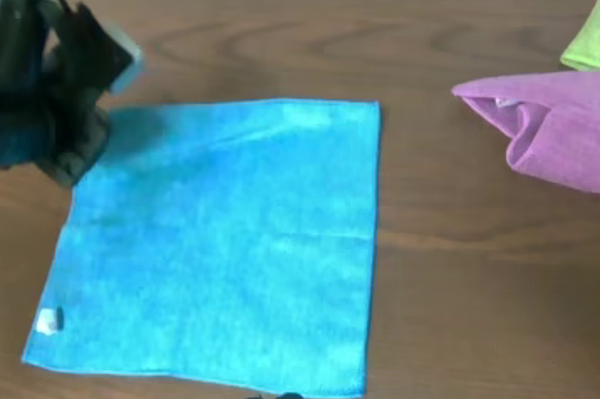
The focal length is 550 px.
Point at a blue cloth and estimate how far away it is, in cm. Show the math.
Position in the image: (208, 284)
Opposite edges: (63, 231), (372, 252)
Apparent size = √((372 - 63)² + (252 - 231)²) = 310 px
True size ≈ 30.5 cm
Depth = focal length · true size / apparent size = 550 · 30.5 / 310 = 54.1 cm
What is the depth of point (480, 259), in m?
0.47
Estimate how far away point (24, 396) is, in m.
0.47
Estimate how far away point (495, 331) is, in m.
0.44
